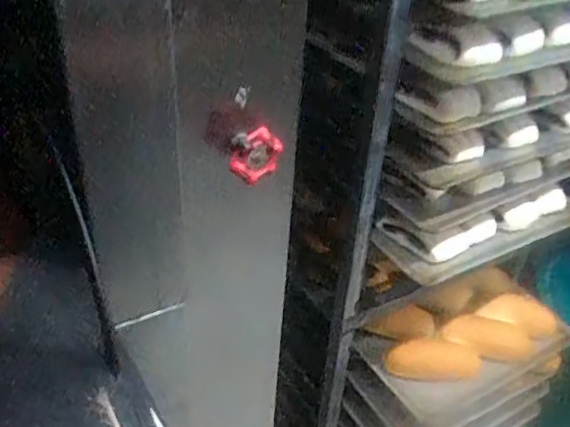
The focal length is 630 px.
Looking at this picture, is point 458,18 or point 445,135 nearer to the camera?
point 458,18

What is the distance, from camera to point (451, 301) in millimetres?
993

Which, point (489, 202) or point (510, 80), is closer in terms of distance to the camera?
point (510, 80)

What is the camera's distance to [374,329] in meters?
0.967

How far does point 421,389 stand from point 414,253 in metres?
0.241

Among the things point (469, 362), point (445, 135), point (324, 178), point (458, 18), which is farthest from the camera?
point (469, 362)

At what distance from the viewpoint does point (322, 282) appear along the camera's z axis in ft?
2.975

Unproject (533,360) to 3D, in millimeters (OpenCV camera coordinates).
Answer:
(375, 222, 950)

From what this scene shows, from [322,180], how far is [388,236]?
11.5 centimetres

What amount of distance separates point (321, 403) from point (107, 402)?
664 millimetres

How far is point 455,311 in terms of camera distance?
3.300 feet

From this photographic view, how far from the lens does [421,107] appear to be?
71.8cm

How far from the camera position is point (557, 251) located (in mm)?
1052

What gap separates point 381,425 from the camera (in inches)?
38.24

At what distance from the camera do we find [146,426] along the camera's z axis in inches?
16.43

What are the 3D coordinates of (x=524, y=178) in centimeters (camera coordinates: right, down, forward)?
(31.1, -4.6, 81.6)

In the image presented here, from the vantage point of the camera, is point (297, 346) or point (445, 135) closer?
point (445, 135)

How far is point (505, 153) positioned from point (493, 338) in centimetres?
29.8

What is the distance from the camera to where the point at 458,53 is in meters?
0.658

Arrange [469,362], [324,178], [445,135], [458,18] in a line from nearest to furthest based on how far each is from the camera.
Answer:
1. [458,18]
2. [445,135]
3. [324,178]
4. [469,362]

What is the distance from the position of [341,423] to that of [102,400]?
2.177 ft

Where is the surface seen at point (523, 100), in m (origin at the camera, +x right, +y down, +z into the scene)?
(0.274, -0.130, 0.721)

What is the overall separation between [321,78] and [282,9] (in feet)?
0.538
